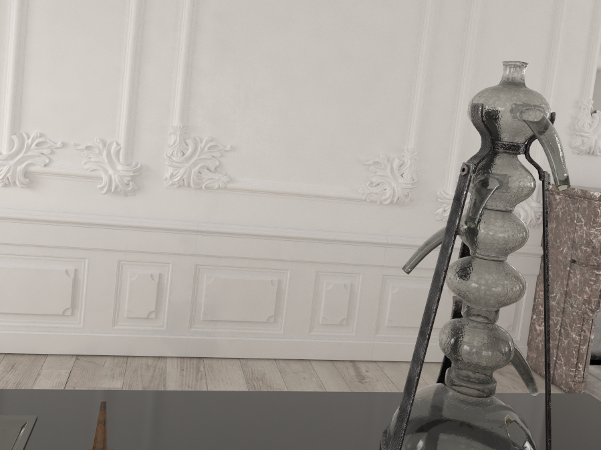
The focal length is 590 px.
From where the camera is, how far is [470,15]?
356cm

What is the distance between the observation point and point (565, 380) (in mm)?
3696

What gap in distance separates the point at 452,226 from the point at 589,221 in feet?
10.3

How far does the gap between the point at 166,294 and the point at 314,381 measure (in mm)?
991

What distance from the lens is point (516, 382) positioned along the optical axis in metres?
3.76

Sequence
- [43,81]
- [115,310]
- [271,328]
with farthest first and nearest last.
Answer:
[271,328], [115,310], [43,81]

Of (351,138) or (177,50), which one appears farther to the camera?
(351,138)

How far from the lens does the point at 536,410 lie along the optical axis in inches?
50.4

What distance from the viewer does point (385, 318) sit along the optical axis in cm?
381

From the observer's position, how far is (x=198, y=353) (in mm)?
3562

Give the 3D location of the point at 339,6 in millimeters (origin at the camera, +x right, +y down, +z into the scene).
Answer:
(228, -1285, 3386)

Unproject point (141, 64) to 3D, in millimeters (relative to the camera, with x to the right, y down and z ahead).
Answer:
(-881, -889, 3210)

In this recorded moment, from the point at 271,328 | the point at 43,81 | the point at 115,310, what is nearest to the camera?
the point at 43,81

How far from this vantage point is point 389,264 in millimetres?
3728

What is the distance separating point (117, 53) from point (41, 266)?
1.25 meters

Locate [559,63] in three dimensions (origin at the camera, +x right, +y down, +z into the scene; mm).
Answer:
(1672, -1046, 3756)

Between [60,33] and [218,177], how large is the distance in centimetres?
115

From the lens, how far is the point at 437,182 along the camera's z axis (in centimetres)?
373

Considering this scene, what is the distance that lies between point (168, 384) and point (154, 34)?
1899 millimetres

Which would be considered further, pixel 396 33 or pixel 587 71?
pixel 587 71

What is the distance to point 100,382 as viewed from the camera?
3.13m

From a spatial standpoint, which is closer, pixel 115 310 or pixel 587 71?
pixel 115 310

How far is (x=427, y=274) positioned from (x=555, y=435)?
266cm
